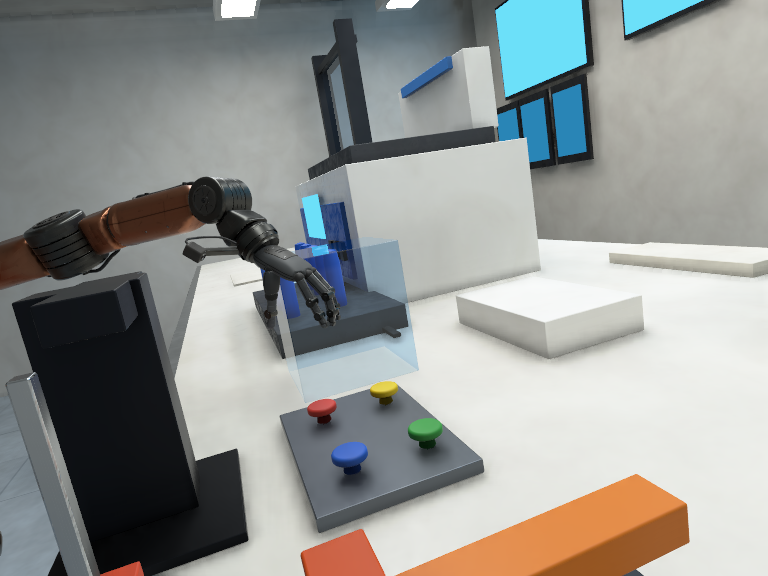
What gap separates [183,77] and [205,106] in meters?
0.321

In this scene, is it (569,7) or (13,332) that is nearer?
(569,7)

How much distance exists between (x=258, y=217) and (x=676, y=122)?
12.344 feet

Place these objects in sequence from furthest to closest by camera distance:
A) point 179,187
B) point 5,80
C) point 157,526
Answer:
point 5,80 → point 179,187 → point 157,526

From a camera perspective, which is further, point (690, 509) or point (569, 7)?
point (569, 7)

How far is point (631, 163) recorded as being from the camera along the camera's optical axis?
3.984m

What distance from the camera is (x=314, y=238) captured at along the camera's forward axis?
1998 millimetres

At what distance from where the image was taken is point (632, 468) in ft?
1.780

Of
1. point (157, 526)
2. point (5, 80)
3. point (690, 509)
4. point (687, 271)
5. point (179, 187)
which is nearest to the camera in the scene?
point (690, 509)

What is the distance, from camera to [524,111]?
4953mm

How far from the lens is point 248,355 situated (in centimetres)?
123.8

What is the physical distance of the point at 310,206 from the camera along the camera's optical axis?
6.216 feet

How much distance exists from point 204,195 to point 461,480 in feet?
1.677

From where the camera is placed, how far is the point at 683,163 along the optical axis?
11.670 feet

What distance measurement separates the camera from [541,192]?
5.129 metres

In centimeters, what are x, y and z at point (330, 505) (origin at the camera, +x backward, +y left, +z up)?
(-53.8, 5.8, -23.5)

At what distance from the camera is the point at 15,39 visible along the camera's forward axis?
439.1cm

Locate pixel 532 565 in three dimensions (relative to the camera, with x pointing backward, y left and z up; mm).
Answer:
(-263, -78, -146)

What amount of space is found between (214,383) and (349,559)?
88.6 cm

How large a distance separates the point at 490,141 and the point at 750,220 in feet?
8.319

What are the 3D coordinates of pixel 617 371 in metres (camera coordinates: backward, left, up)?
(-0.790, -0.370, -0.132)

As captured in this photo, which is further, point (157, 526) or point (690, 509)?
point (157, 526)

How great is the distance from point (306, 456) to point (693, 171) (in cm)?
378.7
